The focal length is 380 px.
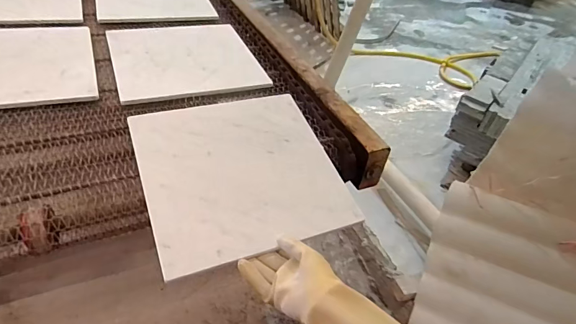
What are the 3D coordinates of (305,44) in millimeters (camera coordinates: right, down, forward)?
(122, -812, 2612)

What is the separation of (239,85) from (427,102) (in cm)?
173.5

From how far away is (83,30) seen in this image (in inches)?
34.20

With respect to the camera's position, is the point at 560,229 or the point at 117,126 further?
the point at 560,229

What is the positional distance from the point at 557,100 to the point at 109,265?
1.44 meters

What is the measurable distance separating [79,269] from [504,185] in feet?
4.49

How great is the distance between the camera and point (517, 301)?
3.511ft

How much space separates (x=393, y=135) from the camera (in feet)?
6.08

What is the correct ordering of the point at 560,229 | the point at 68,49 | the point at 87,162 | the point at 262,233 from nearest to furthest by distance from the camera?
1. the point at 262,233
2. the point at 87,162
3. the point at 68,49
4. the point at 560,229

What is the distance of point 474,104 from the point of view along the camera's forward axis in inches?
59.09

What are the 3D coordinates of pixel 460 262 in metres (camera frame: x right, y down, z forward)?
(0.517, 0.303, 1.135)

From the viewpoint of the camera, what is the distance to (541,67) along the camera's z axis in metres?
1.91

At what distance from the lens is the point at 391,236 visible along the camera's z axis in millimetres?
1484

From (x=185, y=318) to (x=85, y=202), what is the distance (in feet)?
2.46

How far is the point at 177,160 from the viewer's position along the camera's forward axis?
1.928 feet

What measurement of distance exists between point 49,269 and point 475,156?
162.4 centimetres

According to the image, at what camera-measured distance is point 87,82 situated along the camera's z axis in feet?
2.37

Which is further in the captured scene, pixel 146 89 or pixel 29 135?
pixel 146 89

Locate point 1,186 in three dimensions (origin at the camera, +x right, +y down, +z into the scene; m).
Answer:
(-0.398, 0.034, 0.525)

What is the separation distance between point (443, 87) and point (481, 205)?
4.340ft

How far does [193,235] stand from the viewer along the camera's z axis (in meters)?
0.51

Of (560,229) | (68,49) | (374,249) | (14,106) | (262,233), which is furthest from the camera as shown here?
(374,249)

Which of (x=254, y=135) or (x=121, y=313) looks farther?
(x=121, y=313)
